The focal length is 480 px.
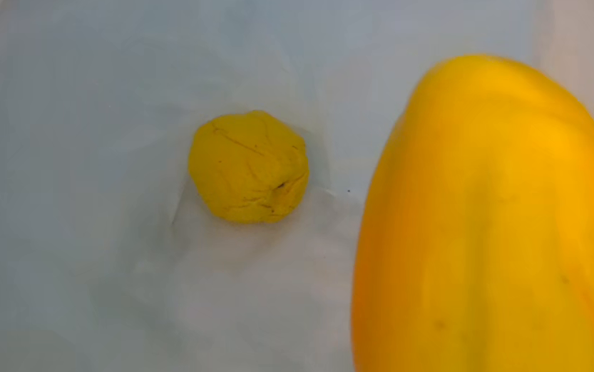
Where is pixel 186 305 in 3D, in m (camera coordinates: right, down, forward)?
(-0.061, 0.070, 0.339)

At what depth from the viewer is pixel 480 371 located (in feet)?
0.192

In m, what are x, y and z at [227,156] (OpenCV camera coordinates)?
(-0.037, -0.018, 0.335)

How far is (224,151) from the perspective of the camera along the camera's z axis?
336mm

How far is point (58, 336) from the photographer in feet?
1.082

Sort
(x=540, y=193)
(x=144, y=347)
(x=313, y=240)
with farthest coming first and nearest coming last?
(x=313, y=240)
(x=144, y=347)
(x=540, y=193)

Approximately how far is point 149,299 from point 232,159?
94 mm

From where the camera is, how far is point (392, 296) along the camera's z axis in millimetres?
67

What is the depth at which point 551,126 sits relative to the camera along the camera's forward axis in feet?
0.218

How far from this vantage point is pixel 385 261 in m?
0.070

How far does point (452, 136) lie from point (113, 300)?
0.309 m

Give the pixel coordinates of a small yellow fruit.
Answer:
[249, 168]

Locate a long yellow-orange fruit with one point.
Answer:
(485, 337)

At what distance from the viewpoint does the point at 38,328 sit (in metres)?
0.333

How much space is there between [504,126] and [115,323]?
30.7cm

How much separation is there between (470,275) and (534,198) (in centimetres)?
1.4

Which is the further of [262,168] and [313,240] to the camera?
[313,240]

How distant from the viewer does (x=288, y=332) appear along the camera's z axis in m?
0.326

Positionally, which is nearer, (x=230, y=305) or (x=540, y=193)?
(x=540, y=193)
